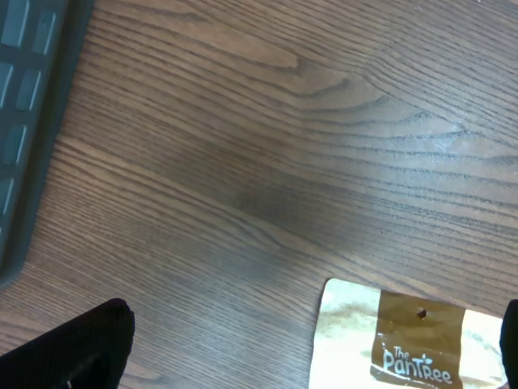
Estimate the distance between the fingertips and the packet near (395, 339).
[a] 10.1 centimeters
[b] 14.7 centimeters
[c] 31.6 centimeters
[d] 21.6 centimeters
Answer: [d] 21.6 centimeters
